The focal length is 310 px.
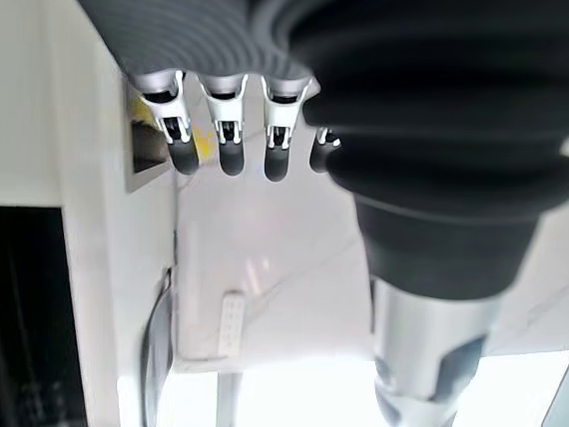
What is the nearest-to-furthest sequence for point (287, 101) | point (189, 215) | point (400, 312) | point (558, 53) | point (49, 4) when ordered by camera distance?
point (558, 53), point (400, 312), point (287, 101), point (49, 4), point (189, 215)

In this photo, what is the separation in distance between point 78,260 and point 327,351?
0.976 m

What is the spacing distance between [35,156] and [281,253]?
71.2 centimetres

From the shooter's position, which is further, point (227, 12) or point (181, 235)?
point (181, 235)

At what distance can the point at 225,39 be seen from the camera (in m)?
0.071

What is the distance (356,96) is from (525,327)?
144.4 cm

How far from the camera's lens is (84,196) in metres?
0.304

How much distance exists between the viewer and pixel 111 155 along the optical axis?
0.327 metres

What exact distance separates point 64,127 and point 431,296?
13.35 inches

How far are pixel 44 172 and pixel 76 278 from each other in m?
0.116

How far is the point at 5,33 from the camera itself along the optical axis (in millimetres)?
284

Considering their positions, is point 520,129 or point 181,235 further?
point 181,235

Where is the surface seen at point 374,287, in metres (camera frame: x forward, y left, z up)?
(0.071, -0.021, -0.017)

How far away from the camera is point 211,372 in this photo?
40.04 inches

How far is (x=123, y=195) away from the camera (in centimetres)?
37.1

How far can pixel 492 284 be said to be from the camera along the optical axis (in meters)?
0.060

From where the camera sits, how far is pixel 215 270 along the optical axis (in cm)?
92.5

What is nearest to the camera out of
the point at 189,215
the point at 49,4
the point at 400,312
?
the point at 400,312

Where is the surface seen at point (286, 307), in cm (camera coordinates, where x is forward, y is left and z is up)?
(101.4, -0.4, -31.6)

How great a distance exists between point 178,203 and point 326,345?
0.716 m

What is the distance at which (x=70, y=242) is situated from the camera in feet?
1.020

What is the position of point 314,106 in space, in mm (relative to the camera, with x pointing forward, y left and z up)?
(66, -6, 22)

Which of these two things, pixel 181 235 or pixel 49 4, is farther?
pixel 181 235
